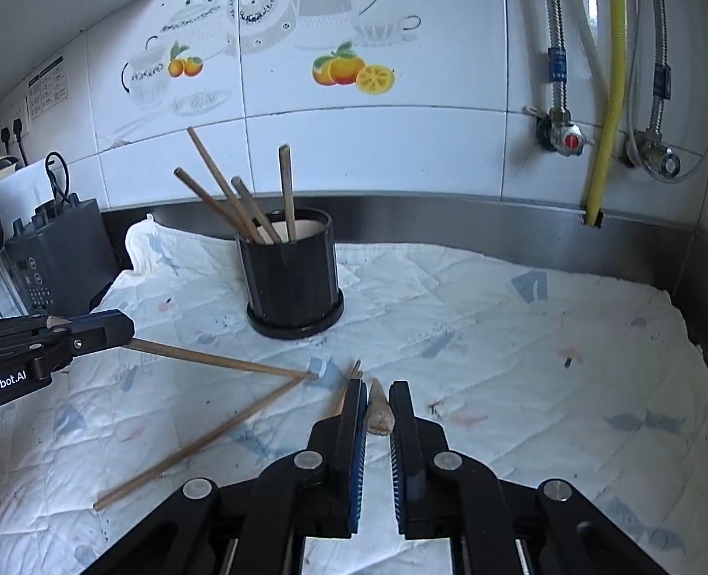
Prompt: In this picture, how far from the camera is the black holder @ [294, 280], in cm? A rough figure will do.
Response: 35 cm

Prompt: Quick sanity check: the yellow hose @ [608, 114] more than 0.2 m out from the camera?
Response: yes

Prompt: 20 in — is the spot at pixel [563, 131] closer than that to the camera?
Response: yes

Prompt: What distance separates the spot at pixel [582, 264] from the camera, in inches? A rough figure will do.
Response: 16 in

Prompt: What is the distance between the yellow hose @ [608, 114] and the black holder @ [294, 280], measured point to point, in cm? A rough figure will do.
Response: 41 cm

